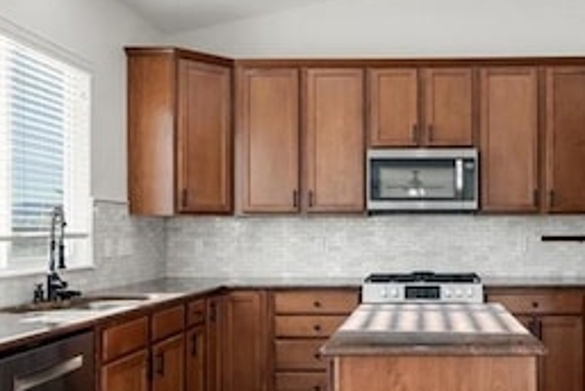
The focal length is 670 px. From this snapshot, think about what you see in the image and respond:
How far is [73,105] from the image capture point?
4.18 meters

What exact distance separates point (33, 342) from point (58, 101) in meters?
1.90

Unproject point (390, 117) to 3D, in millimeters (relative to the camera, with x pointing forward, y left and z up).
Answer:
(4644, -696, 539)

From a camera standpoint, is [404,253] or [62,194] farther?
[404,253]

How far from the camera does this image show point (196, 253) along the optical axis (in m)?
5.20

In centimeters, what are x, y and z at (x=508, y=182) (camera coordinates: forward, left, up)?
(447, -150, 9)

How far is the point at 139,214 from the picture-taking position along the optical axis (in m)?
4.70

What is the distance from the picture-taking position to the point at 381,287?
4357 millimetres

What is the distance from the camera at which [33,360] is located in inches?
96.7

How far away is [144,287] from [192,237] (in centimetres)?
81

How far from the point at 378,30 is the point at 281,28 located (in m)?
0.73

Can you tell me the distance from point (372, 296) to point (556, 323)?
1.23 m

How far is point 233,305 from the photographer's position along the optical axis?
4568 mm

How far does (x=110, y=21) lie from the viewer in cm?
446

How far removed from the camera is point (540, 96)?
4454mm

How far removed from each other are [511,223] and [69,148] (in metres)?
2.94

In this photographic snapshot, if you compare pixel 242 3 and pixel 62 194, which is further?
pixel 242 3

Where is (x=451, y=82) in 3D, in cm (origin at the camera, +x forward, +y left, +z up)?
(458, -112, 78)

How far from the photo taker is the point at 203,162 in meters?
4.73

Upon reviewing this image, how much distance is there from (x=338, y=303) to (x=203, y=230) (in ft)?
4.24
